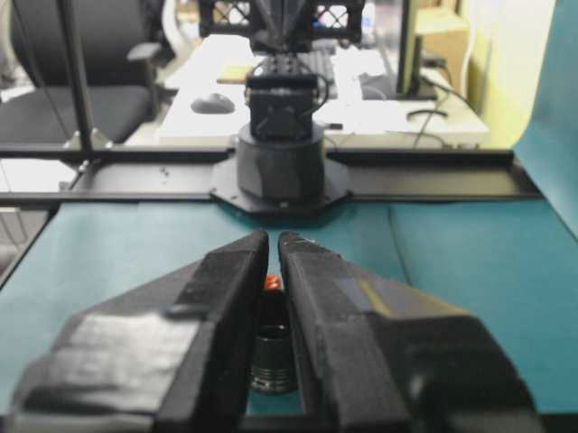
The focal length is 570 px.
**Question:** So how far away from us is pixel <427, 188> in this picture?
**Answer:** Roughly 84.2 cm

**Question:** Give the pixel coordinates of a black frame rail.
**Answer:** <425, 171>

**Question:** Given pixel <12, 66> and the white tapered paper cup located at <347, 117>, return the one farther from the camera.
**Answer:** I can't answer that: there isn't a white tapered paper cup in the photo.

